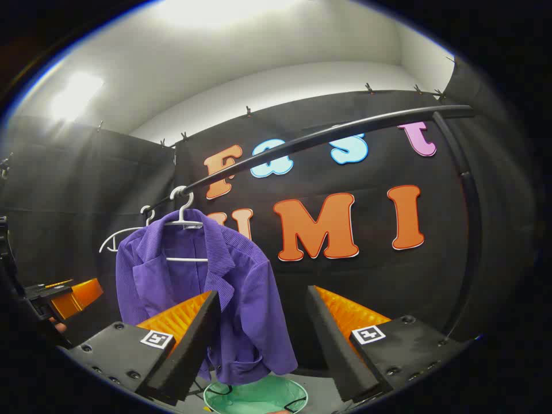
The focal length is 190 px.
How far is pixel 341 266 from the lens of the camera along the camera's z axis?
746mm

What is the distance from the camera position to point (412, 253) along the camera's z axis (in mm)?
627

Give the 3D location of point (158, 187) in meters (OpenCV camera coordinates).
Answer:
(-0.835, -0.169, 1.125)

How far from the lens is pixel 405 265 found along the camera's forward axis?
0.63m

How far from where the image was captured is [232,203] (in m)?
1.02

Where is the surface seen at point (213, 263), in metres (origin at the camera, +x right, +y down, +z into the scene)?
(-0.134, 0.141, 0.368)

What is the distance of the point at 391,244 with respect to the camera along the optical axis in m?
0.68

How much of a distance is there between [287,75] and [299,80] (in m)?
0.25

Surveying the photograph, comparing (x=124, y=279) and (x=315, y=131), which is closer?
(x=124, y=279)

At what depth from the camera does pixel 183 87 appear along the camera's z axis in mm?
1805

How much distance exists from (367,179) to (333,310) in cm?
79.2

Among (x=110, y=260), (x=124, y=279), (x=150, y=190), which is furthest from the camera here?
(x=150, y=190)

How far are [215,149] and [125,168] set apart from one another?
2.200 ft

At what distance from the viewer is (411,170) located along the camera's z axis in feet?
2.23

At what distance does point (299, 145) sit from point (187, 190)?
289 mm

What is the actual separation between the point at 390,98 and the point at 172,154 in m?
1.67

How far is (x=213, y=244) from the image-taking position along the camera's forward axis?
1.243ft

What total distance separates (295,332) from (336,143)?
1.13 meters

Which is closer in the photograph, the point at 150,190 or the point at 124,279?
the point at 124,279

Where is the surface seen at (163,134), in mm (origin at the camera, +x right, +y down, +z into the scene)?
(-1588, -1216, 2102)

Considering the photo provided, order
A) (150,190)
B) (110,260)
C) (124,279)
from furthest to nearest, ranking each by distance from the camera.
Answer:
(150,190) > (110,260) > (124,279)

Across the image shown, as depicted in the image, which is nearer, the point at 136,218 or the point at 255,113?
the point at 136,218

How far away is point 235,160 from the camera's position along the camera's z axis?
3.508 ft
